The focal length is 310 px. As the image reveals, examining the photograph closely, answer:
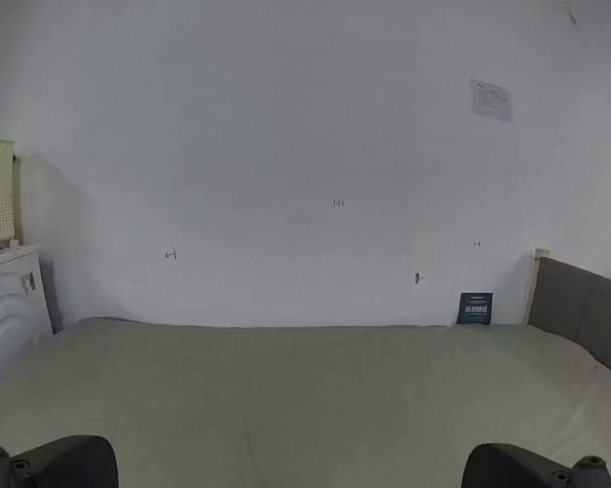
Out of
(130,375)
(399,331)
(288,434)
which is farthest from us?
(399,331)

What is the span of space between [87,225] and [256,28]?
1046 millimetres

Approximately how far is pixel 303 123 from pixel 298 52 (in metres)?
0.299

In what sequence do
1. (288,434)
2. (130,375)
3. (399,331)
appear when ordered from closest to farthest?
(288,434), (130,375), (399,331)

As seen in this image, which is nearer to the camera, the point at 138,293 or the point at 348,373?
the point at 348,373

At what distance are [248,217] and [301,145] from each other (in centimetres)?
33.0

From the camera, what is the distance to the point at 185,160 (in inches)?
43.08

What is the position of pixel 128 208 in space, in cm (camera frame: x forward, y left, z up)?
(110.0, 69.3, 16.6)

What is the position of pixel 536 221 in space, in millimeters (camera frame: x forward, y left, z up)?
(1193, -1068, 150)

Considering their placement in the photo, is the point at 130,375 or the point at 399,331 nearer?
the point at 130,375

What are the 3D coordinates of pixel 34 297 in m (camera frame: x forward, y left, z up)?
(0.922, 1.094, -0.165)

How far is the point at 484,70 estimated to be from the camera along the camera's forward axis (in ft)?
3.611

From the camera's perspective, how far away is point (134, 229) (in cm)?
111.1

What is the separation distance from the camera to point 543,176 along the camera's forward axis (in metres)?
1.169

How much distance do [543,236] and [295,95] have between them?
4.129 feet

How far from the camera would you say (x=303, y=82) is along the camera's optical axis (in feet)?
3.552

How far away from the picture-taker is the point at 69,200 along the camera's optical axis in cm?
107.7

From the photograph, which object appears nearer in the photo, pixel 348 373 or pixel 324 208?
pixel 348 373

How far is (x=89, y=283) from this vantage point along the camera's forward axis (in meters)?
1.123

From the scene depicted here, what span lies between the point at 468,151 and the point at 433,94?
269 millimetres

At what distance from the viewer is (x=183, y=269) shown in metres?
1.140

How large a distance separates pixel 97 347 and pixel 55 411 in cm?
35.2

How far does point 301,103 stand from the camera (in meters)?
1.093
